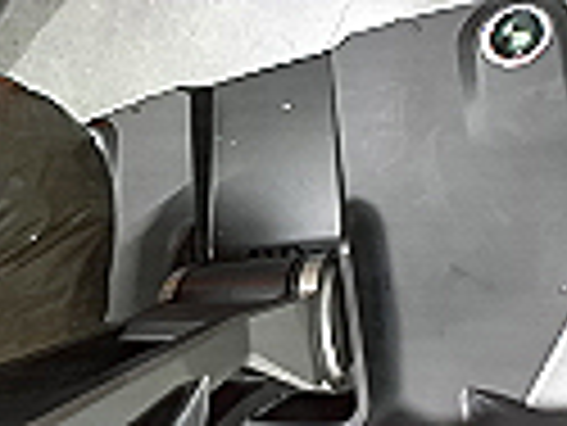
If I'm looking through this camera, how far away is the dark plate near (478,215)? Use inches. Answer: Roughly 14.9 in from the viewpoint.
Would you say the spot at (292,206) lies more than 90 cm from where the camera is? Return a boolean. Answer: false
